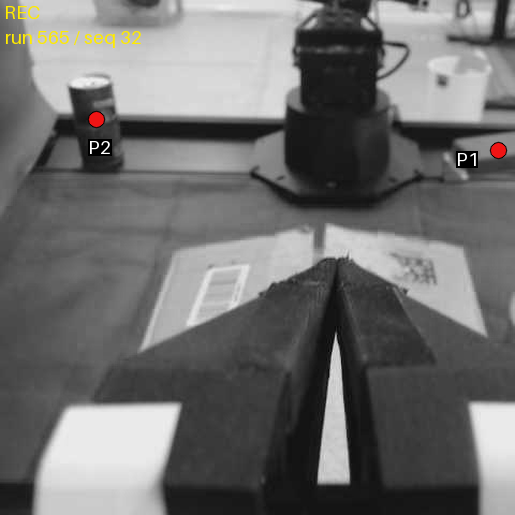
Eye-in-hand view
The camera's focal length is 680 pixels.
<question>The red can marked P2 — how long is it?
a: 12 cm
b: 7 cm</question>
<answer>a</answer>
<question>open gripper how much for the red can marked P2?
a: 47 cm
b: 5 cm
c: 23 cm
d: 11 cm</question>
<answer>b</answer>
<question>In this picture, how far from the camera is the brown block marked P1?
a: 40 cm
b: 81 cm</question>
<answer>b</answer>
